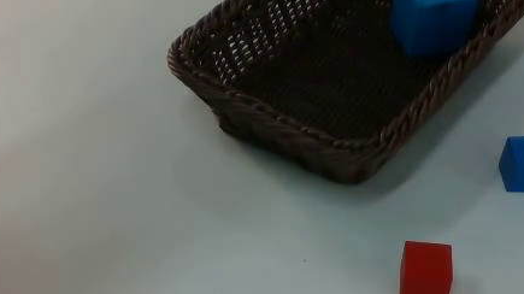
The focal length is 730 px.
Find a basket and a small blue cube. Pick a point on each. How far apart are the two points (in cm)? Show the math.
Basket: at (301, 71), depth: about 61.2 cm
Small blue cube: at (435, 0), depth: about 57.8 cm
Difference in the image plane: about 11.3 cm
Depth difference = 61.2 - 57.8 = 3.4 cm
Total distance = sqrt(difference in the image plane^2 + depth difference^2) = sqrt(11.3^2 + 3.4^2) = 11.8 cm
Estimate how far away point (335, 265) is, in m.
0.492
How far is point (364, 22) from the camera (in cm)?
65.7
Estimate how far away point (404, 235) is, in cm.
50.8
